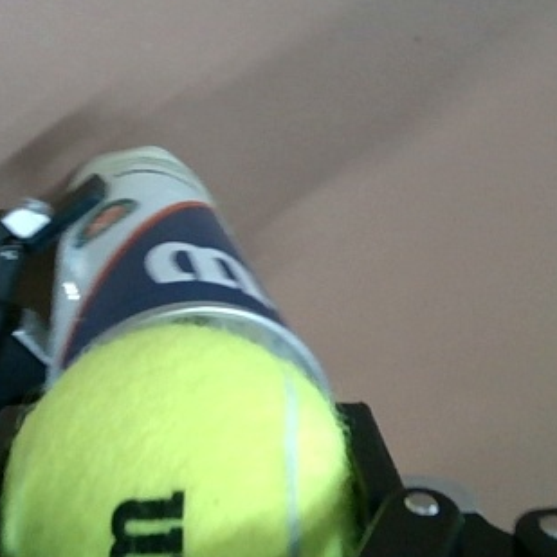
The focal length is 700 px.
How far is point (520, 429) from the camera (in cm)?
48.6
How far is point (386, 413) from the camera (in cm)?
45.6
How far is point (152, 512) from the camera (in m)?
0.11
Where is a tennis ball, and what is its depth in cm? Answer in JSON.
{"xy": [181, 474], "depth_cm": 11.2}
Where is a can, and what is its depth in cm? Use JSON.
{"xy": [148, 258], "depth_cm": 20.3}
